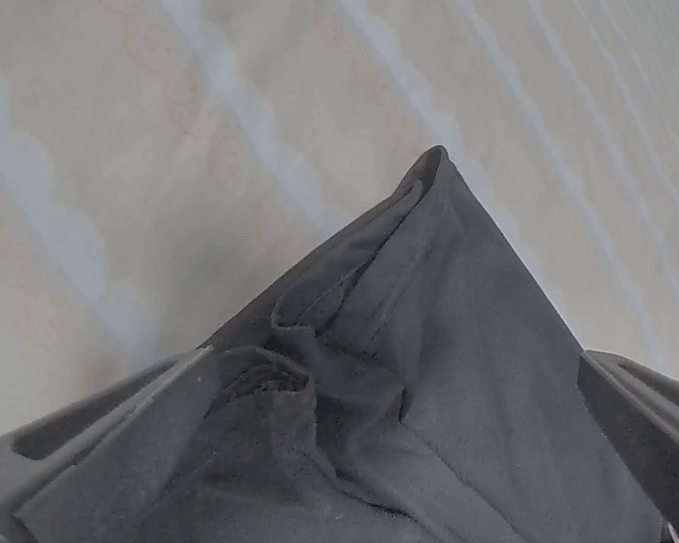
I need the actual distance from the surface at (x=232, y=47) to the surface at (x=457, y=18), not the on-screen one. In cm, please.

Around 13.5cm

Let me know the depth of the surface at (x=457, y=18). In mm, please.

Around 189mm

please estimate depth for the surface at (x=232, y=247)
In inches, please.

Around 5.4in

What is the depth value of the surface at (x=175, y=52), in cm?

Around 12.6cm

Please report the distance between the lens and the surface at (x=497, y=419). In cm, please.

Around 18.0cm

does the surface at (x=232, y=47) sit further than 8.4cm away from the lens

Yes

